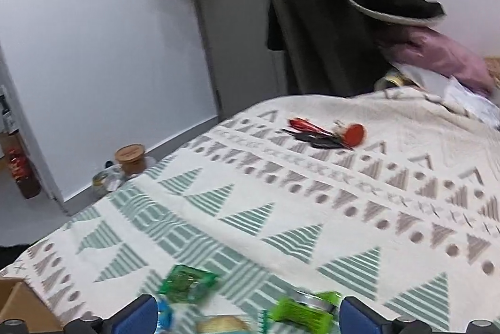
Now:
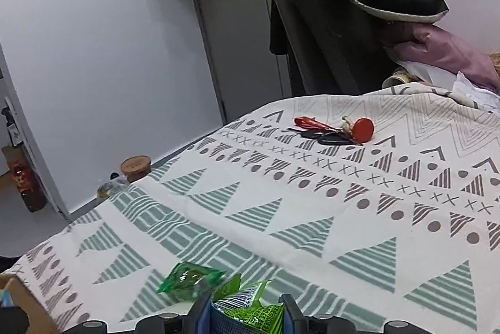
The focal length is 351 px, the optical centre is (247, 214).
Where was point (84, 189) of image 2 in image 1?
[79, 178]
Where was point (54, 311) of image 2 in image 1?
[57, 308]
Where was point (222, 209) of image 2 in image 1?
[216, 212]
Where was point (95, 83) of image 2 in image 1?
[92, 72]
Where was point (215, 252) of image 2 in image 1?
[209, 255]
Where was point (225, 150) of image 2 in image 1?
[220, 149]
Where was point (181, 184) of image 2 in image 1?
[178, 184]
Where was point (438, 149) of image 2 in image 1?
[426, 158]
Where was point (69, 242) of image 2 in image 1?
[69, 239]
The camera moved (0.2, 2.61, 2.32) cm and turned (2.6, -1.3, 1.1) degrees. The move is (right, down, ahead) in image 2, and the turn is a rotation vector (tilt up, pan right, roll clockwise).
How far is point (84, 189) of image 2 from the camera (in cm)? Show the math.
Same point in image 1: (79, 178)
Lens distortion: too large to triangulate
Estimated depth ≈ 143.4 cm
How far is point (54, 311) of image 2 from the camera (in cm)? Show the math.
Same point in image 1: (57, 308)
Lens distortion: too large to triangulate
Estimated depth ≈ 37.3 cm
